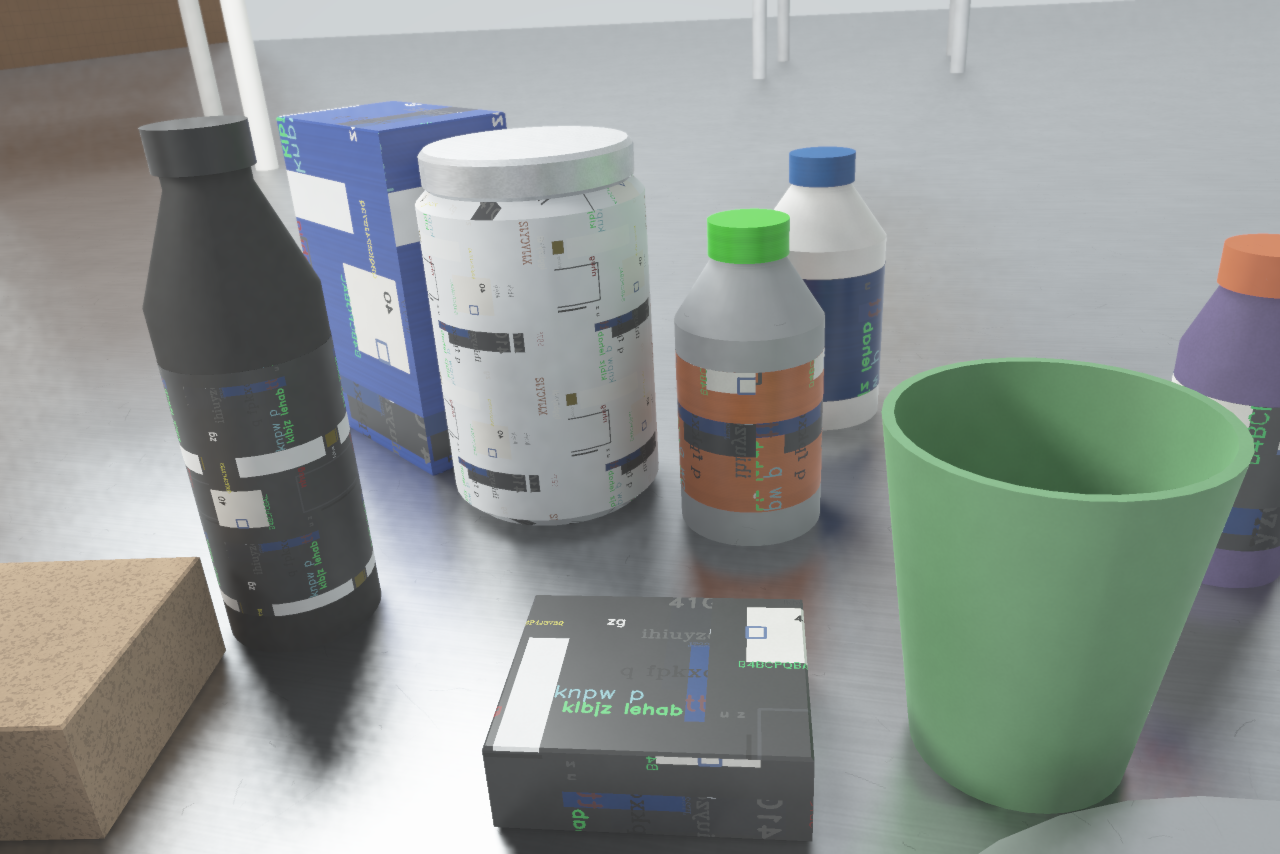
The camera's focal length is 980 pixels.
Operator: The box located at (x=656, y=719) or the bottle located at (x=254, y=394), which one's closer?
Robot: the box
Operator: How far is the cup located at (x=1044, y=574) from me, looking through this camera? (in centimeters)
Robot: about 21.7 cm
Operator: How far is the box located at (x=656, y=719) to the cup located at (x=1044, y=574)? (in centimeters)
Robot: about 10.3 cm
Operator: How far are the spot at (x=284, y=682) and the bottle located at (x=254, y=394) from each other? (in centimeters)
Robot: about 9.6 cm
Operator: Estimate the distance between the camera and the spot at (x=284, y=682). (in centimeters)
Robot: about 32.2 cm
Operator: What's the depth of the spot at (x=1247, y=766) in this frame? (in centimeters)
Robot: about 26.8 cm
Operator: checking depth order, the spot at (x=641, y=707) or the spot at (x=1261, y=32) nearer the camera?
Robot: the spot at (x=641, y=707)
